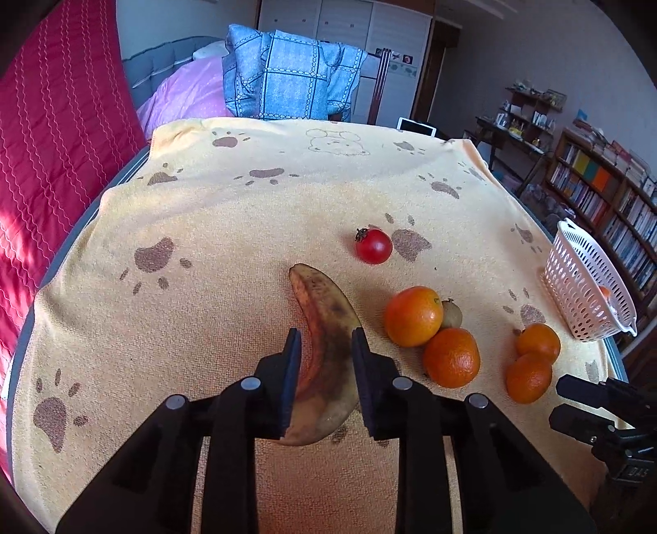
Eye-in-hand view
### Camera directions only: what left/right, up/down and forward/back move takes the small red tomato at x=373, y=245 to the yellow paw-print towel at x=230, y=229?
left: 12.0 cm, up: 1.6 cm, forward: 1.2 cm

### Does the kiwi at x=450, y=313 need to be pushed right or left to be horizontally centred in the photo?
left

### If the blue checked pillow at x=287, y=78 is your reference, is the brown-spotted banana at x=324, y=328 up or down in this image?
down

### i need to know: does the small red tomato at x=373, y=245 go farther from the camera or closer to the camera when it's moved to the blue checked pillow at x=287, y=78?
farther

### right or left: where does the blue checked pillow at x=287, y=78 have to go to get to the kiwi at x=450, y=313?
right

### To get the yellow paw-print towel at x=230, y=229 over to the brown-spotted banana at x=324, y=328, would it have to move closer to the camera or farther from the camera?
closer

